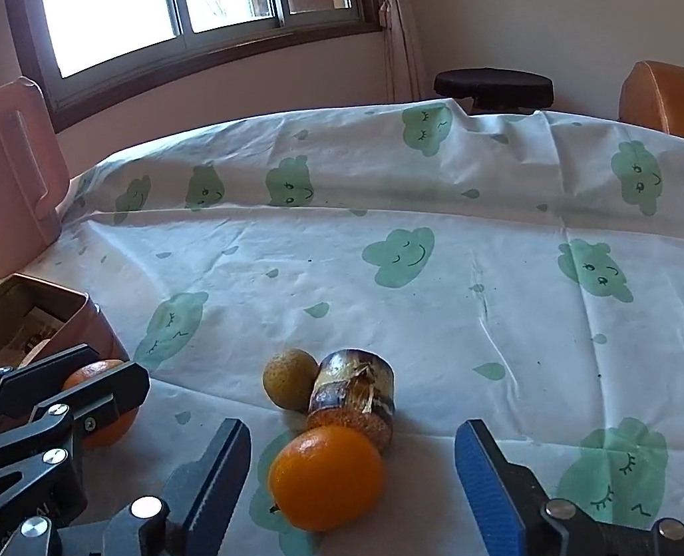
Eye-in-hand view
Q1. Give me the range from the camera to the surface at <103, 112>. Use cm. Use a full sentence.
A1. The distance from the camera to the surface at <103, 112> is 104.1 centimetres.

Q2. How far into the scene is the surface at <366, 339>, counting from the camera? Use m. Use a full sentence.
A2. The estimated depth of the surface at <366, 339> from the camera is 0.202 metres.

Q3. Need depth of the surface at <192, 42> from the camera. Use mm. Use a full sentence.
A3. The camera is separated from the surface at <192, 42> by 1264 millimetres.

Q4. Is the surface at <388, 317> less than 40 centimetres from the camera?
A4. Yes.

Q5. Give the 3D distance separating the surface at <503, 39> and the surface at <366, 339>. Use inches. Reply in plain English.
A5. Straight-line distance, the surface at <503, 39> to the surface at <366, 339>: 93.8 inches.

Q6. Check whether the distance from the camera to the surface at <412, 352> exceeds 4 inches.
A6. Yes.

